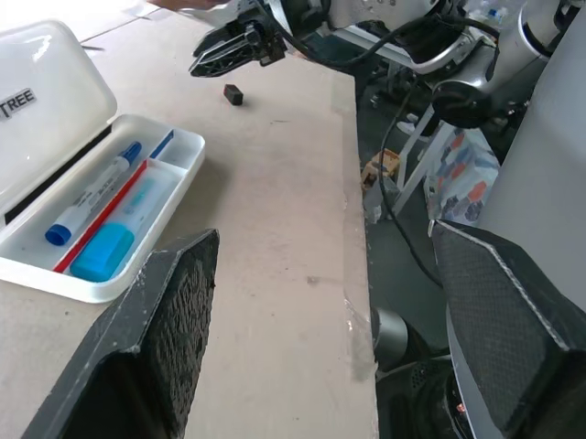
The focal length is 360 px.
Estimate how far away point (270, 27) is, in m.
0.304
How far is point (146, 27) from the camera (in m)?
0.548
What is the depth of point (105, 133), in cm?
31.3
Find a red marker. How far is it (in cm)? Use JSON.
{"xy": [101, 217], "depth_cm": 24.7}
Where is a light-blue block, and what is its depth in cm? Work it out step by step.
Location: (101, 251)
Opposite edges: (89, 242), (118, 265)
Apparent span = sqrt((118 - 89)^2 + (265 - 242)^2) = 37 px
Actual span ≈ 2.4 cm
Distance = focal length * actual span / apparent span = 360 * 2.4 / 37 = 23.4 cm
